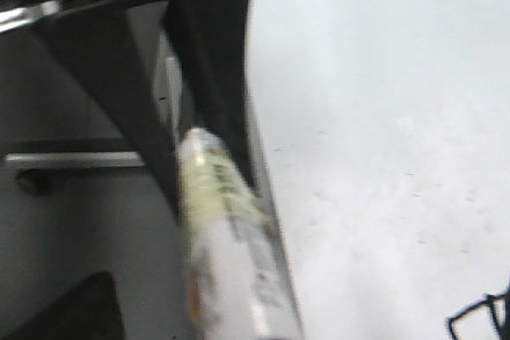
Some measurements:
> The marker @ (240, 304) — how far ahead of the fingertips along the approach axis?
About 1.3cm along the axis.
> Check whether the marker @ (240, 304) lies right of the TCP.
Nope.
